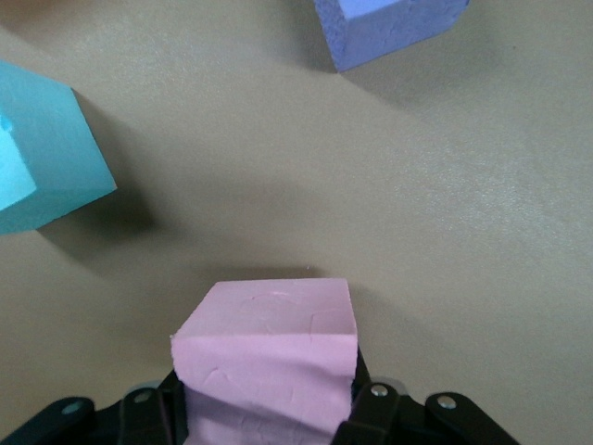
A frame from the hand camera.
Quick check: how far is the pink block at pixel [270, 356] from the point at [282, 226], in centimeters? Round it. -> 9 centimeters
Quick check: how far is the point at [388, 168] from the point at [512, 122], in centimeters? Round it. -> 7 centimeters
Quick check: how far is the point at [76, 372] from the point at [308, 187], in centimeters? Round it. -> 18 centimeters
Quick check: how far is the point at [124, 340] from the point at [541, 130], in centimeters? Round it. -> 26 centimeters
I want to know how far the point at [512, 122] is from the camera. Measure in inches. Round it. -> 7 inches
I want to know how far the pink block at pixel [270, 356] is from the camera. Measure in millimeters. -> 116 millimeters
